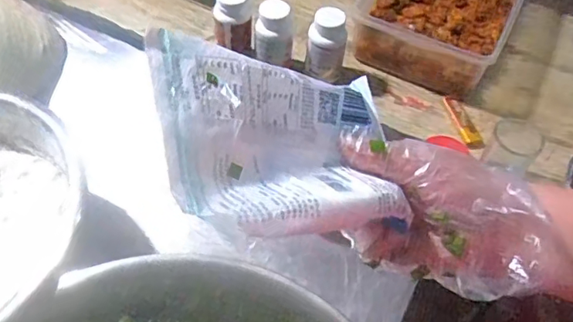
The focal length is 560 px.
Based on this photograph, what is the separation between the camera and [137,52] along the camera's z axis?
29.75 inches

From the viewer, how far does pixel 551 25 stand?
85.9cm

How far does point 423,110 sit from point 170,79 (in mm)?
521

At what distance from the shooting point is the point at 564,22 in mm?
867

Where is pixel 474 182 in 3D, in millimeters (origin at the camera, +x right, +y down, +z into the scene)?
(119, 14, 352)

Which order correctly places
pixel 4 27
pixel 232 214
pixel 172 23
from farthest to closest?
pixel 172 23, pixel 4 27, pixel 232 214

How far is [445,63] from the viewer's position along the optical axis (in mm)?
738

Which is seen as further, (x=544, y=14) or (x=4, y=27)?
(x=544, y=14)

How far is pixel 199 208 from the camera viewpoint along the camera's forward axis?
26.2cm

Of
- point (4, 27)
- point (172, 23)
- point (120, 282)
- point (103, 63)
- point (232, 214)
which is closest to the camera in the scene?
point (232, 214)

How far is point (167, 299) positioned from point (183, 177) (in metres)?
0.24

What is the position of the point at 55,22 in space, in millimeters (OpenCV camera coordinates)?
(-317, -189, 758)

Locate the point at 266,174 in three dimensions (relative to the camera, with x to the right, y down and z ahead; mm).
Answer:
(-11, 8, 306)

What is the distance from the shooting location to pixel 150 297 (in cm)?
47.2

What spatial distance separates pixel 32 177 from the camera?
57.1cm

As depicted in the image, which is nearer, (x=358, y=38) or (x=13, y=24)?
(x=13, y=24)

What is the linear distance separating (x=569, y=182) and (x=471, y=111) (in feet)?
0.48

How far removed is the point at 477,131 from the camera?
715 mm

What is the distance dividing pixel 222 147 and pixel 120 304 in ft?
0.79

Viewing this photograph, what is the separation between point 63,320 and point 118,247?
0.556ft

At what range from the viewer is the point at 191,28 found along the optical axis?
2.751 feet

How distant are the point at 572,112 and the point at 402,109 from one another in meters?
0.24

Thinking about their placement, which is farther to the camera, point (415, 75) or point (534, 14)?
point (534, 14)
